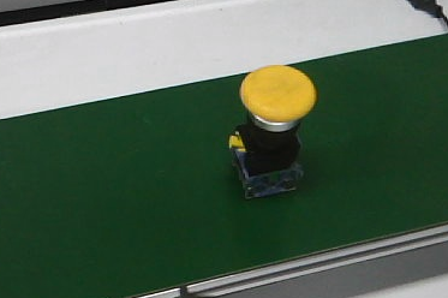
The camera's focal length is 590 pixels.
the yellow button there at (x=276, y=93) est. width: 4 cm
